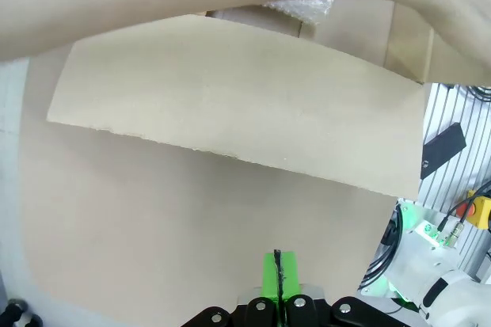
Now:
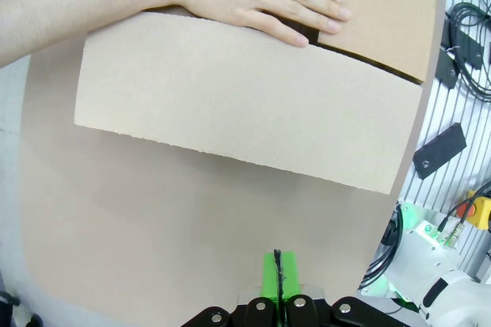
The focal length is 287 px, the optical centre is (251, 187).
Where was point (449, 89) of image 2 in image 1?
[448, 88]
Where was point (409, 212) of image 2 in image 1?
[409, 212]
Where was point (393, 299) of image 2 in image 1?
[394, 299]
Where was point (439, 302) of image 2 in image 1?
[439, 301]
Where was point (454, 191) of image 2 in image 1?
[453, 190]
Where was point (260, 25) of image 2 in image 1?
moved
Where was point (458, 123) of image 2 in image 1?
[458, 123]
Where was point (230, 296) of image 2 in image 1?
[230, 296]
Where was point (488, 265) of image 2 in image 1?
[488, 265]
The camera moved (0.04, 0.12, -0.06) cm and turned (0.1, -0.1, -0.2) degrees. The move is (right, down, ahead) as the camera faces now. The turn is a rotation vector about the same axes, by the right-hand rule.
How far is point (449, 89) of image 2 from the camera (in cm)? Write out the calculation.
In image 1: (448, 88)
Lens distortion: too large to triangulate
Depth by eye ≈ 49.1 cm
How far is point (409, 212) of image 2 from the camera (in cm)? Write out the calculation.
In image 1: (409, 212)
Lens distortion: too large to triangulate
Depth by eye ≈ 55.5 cm
